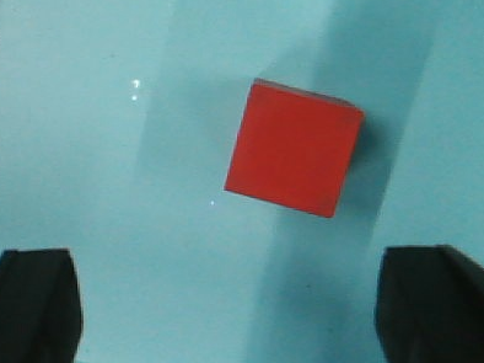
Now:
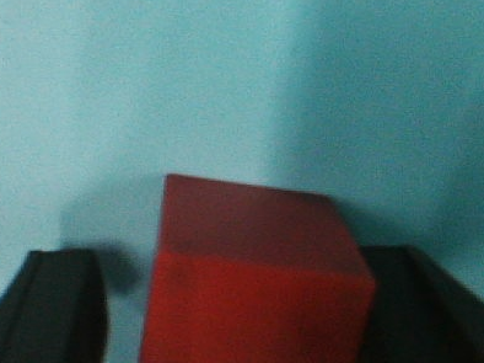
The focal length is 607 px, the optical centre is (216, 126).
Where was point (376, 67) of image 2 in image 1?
[381, 25]
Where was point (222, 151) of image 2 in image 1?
[288, 68]
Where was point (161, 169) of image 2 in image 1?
[251, 74]
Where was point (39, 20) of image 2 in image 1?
out of view
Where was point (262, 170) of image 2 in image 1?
[310, 81]
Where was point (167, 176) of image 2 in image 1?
[255, 77]
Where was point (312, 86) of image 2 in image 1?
[343, 33]
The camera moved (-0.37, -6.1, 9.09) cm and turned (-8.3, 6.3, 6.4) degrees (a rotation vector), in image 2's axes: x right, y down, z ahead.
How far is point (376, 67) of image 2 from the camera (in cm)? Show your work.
Same point in image 1: (381, 25)
Lens distortion: small
Corrected for the turn = (381, 25) rotated by (8.3, -6.3, -6.4) degrees = (299, -79)
Disparity in y = -79 - 67 = -146 px
Pixels from centre = -79 - 126 = -205 px
Depth = (focal length × move down - pixels from centre × move ahead) / disparity = (607 × (-6.1) - (-205) × 9.09) / (-146) = (-3702.7 - (-1863.45)) / (-146) = -1839.25 / (-146) = 12.6 cm
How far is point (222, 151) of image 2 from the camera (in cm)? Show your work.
Same point in image 1: (288, 68)
Lens distortion: small
Corrected for the turn = (288, 68) rotated by (8.3, -6.3, -6.4) degrees = (210, -26)
Disparity in y = -26 - 151 = -177 px
Pixels from centre = -26 - 126 = -152 px
Depth = (focal length × move down - pixels from centre × move ahead) / disparity = (607 × (-6.1) - (-152) × 9.09) / (-177) = (-3702.7 - (-1381.68)) / (-177) = -2321.02 / (-177) = 13.1 cm
